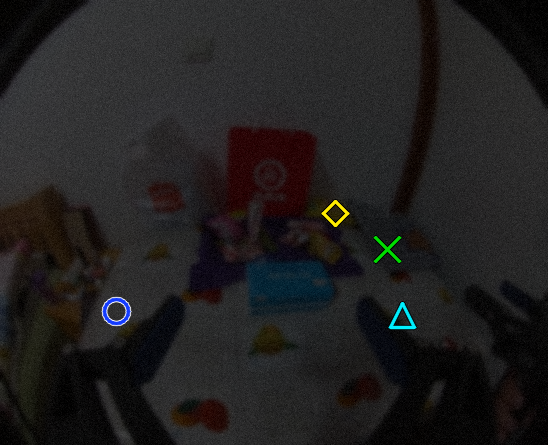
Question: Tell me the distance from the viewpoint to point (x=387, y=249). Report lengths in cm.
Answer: about 52.9 cm

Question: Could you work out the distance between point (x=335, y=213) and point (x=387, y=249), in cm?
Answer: about 20.9 cm

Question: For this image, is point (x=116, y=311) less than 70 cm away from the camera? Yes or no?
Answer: yes

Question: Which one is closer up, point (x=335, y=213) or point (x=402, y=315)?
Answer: point (x=402, y=315)

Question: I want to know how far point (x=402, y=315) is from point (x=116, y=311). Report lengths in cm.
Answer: about 60.2 cm

